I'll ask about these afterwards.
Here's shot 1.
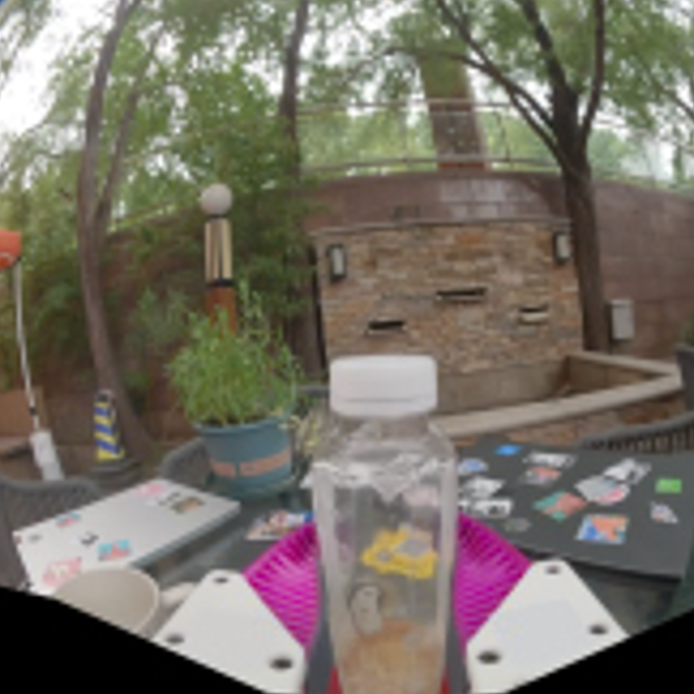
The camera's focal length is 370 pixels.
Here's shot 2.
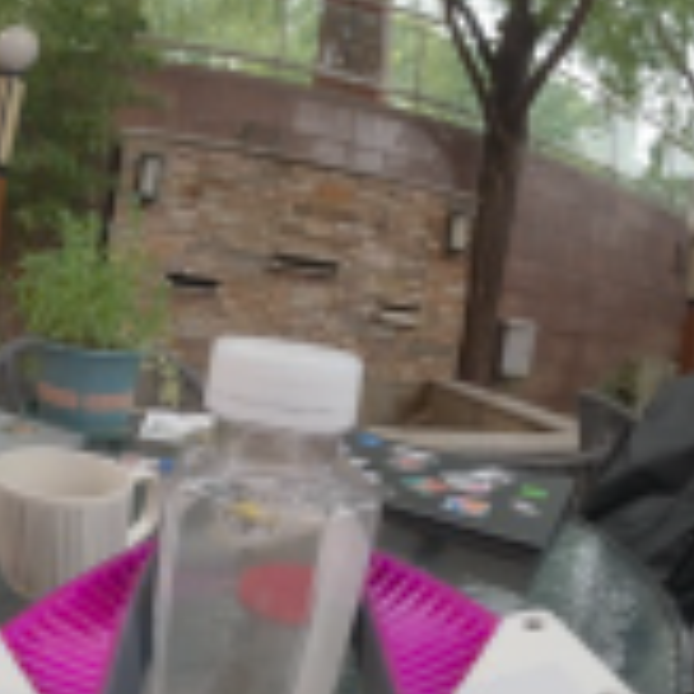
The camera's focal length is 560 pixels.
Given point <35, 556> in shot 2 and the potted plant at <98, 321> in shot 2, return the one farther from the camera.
the potted plant at <98, 321> in shot 2
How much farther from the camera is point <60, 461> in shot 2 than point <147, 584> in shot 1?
0.15 metres
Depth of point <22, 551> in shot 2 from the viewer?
about 0.26 metres
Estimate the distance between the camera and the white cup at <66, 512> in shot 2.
about 0.26 metres
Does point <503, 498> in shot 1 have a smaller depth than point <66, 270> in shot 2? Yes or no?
yes
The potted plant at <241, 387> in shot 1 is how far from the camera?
about 0.51 metres
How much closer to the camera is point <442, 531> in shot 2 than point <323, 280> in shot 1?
2.63 metres
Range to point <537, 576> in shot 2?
about 0.43 metres
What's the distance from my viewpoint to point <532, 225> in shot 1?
about 2.97 metres
